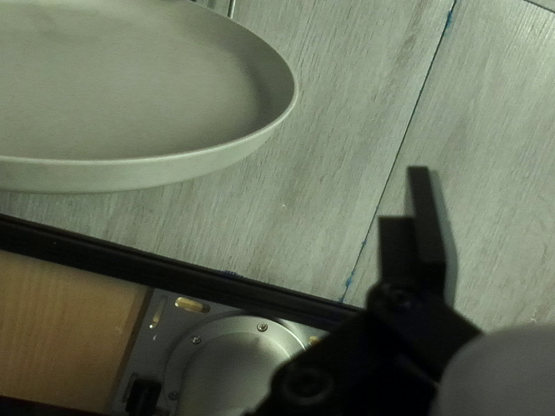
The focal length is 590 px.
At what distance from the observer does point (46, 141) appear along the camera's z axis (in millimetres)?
292

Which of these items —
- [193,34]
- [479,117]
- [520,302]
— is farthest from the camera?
[520,302]

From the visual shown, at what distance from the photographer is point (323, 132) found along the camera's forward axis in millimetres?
477

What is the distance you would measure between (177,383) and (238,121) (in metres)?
0.277

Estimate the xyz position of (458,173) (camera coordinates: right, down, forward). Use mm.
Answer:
(156, -30, 489)

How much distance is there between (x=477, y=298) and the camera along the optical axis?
0.524m

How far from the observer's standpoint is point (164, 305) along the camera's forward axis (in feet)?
1.674

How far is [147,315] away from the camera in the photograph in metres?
0.511

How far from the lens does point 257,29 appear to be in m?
0.454

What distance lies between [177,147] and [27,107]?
0.252 ft

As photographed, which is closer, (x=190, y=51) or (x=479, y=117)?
(x=190, y=51)

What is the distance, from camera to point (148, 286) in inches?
20.14

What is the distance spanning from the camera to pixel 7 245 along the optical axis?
0.484 metres

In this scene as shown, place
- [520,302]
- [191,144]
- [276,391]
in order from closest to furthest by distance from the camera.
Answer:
1. [276,391]
2. [191,144]
3. [520,302]

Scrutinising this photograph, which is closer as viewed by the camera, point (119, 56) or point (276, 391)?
point (276, 391)

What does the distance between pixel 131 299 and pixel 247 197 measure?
0.428ft

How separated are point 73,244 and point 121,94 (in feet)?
0.585

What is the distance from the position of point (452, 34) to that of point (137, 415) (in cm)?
41.1

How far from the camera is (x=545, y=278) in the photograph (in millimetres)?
520

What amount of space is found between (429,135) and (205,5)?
205 mm

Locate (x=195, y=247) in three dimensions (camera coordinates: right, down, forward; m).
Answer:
(-0.066, 0.033, 0.504)

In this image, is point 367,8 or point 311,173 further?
point 311,173

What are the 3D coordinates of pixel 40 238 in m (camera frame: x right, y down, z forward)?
(-0.180, 0.023, 0.484)
